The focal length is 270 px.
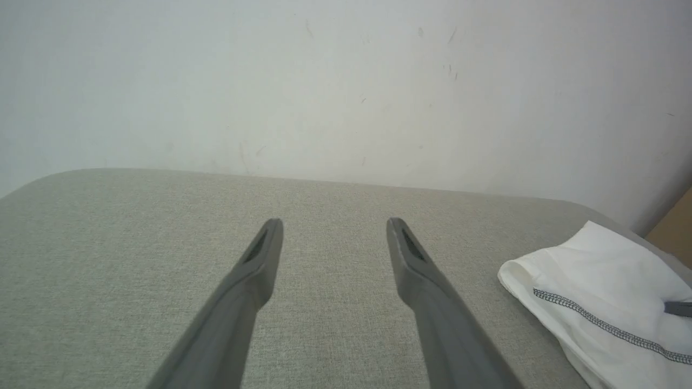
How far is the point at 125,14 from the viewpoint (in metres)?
0.41

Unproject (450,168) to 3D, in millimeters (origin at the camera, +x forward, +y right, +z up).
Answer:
(654, 262, 47)

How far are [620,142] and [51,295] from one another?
112.1 centimetres

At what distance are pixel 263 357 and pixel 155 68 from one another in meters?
0.50

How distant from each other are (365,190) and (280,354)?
26.6cm

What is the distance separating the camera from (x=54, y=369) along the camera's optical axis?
0.16 metres

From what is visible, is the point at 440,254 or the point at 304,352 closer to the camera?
the point at 304,352

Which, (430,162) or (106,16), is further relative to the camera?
(430,162)

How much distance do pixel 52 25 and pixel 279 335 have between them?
0.59 meters

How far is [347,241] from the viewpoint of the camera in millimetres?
301

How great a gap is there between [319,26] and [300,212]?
0.33 m

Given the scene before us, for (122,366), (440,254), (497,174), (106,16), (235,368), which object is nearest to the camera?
(235,368)

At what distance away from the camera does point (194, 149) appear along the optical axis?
54.0 cm

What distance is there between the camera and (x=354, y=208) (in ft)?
1.19

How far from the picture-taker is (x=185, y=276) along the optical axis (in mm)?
234

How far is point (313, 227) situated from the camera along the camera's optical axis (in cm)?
31.8

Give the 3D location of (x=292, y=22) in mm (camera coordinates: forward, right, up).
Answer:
(446, -86, 280)

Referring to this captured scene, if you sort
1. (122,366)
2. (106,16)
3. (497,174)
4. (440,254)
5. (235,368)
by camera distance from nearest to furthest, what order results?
(235,368), (122,366), (440,254), (106,16), (497,174)

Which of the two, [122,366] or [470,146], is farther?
[470,146]

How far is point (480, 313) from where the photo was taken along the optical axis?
9.62 inches

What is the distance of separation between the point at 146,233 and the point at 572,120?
870 mm

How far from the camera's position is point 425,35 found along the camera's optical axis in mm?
485

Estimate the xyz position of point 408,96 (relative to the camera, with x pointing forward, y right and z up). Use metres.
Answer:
(0.543, 0.132, 0.185)
